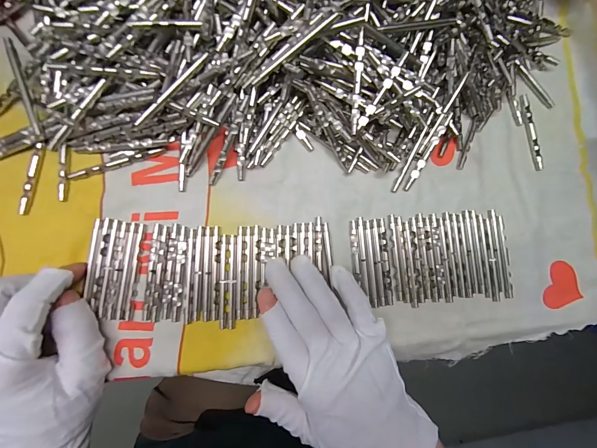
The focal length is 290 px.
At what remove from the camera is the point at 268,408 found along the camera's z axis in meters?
0.19

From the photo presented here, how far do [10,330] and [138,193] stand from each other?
107mm

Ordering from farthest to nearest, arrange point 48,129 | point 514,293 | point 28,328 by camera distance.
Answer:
point 514,293 > point 48,129 > point 28,328

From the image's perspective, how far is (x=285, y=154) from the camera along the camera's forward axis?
227mm

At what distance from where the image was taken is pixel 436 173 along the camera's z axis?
241 millimetres

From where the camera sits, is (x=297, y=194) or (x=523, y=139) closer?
(x=297, y=194)

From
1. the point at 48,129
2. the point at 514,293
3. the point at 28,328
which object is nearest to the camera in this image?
the point at 28,328

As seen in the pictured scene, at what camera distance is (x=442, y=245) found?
0.23m

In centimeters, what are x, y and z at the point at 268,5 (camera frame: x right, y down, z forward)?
(-2.0, -14.5, 19.0)

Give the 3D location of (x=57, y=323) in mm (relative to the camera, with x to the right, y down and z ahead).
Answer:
(-150, 62, 179)

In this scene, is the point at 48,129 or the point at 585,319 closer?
the point at 48,129

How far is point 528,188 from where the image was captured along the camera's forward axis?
24.9cm

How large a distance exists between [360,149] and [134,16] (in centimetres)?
17.8

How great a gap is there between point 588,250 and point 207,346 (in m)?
0.33

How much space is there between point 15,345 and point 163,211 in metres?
0.11

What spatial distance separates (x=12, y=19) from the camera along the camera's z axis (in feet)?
0.69

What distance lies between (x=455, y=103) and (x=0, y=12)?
34.5 centimetres

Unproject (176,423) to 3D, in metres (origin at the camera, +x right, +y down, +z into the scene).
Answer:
(-0.139, 0.227, 0.326)

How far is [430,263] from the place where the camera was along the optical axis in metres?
0.23

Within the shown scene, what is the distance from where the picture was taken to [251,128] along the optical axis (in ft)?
0.69

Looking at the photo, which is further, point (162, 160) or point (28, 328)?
point (162, 160)

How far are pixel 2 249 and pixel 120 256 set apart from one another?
0.260ft

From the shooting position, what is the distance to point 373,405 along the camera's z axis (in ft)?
0.60
